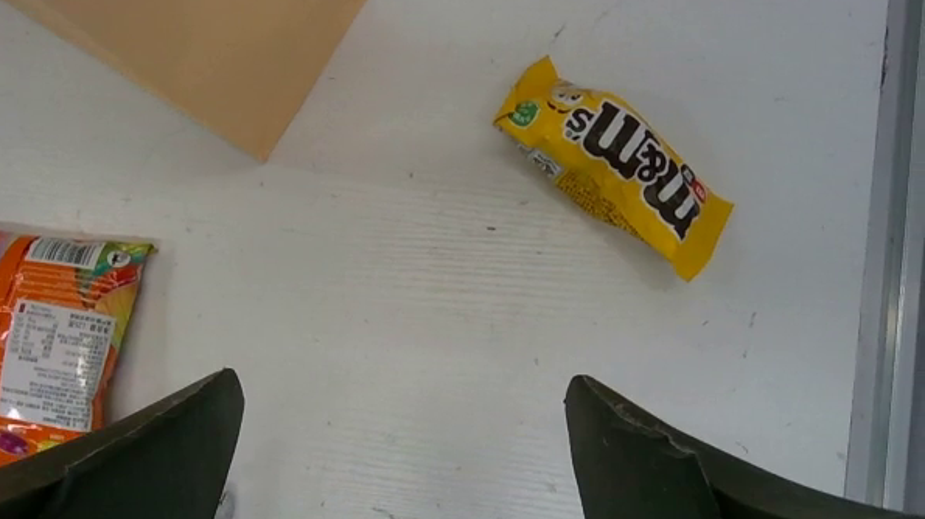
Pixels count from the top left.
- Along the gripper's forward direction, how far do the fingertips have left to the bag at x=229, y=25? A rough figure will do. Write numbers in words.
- Seventeen centimetres.
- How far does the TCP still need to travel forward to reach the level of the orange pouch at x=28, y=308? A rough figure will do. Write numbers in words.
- Eleven centimetres.
